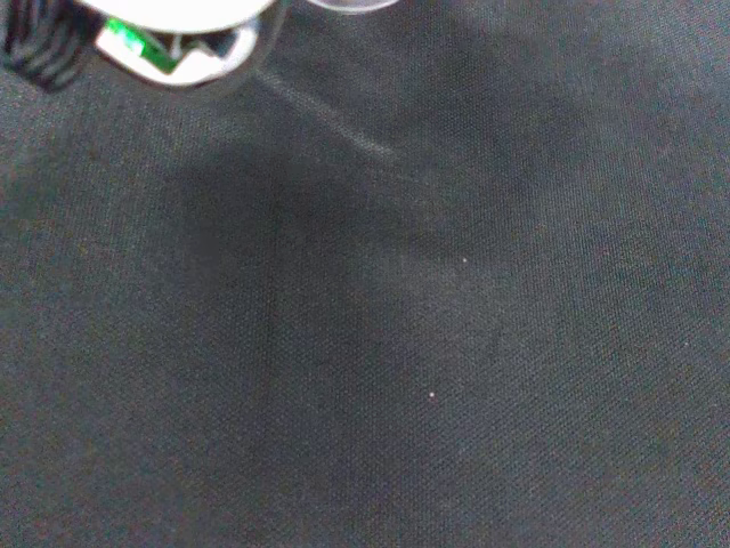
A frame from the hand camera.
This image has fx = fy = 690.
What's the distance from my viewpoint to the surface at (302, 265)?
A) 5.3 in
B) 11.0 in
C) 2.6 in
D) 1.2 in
A) 5.3 in

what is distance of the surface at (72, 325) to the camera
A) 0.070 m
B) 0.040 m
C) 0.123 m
C) 0.123 m

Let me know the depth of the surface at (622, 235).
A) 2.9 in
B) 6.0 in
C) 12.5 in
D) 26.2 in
B) 6.0 in

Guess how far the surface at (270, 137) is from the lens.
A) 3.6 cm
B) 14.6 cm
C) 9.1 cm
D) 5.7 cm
B) 14.6 cm

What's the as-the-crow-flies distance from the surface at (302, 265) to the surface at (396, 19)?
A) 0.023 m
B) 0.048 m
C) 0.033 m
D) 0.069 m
D) 0.069 m

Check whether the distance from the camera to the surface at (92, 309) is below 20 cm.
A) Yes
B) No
A) Yes

